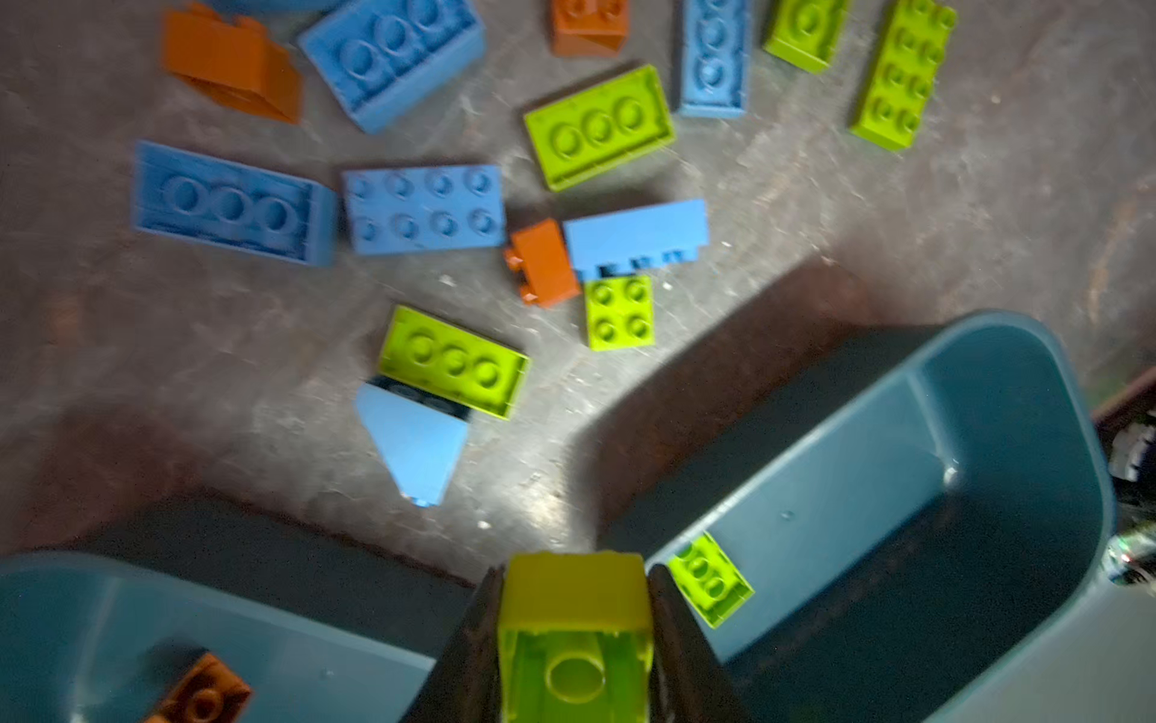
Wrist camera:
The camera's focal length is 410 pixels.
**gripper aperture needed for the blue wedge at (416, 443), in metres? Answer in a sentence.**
The blue wedge at (416, 443) is approximately 0.040 m in width.

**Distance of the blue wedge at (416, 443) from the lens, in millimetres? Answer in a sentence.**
The camera is separated from the blue wedge at (416, 443) by 177 mm.

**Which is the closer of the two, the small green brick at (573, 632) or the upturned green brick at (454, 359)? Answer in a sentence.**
Of the small green brick at (573, 632) and the upturned green brick at (454, 359), the camera is closer to the small green brick.

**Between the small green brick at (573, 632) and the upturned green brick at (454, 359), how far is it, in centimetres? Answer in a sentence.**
The upturned green brick at (454, 359) and the small green brick at (573, 632) sit about 13.7 cm from each other.

